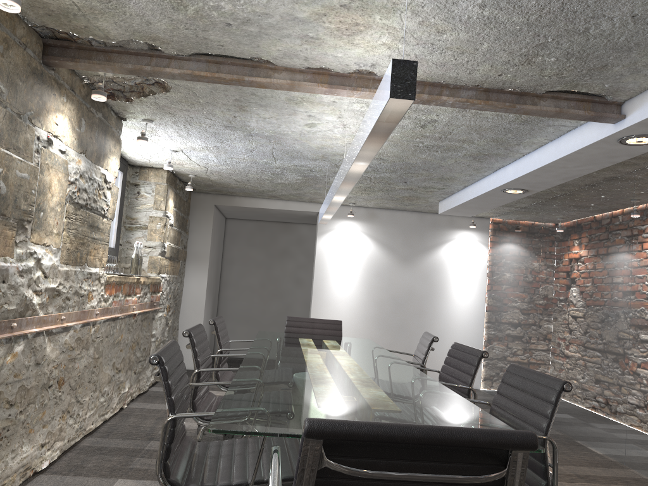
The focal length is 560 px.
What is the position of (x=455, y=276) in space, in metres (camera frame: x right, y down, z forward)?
(1.66, 0.43, 7.05)

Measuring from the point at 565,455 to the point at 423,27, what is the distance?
342 centimetres

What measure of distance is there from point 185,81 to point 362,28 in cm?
120

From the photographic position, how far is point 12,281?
2491 mm

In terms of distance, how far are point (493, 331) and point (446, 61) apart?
4.81 m

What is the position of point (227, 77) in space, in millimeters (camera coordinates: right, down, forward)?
(-463, -795, 2695)

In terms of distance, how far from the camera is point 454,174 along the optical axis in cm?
482

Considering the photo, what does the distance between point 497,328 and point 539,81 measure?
4422mm

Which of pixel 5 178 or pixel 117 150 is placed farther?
pixel 117 150

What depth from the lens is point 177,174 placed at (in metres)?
5.81

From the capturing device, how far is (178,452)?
79.3 inches

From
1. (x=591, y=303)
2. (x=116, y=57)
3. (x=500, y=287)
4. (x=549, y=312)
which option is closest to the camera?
(x=116, y=57)

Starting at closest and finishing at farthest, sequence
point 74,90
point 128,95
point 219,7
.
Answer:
point 219,7
point 74,90
point 128,95

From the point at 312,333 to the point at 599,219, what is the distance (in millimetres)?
2547

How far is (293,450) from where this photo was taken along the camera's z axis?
7.01 feet

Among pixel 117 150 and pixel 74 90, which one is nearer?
pixel 74 90

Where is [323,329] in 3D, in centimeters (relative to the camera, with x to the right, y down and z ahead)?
(0, 72, 470)

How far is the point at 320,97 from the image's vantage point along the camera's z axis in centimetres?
312

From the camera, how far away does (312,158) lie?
462 cm

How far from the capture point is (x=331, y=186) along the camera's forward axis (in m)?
3.47

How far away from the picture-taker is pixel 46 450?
3.01 m

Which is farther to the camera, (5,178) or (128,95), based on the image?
(128,95)

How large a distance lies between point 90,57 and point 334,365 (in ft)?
6.30
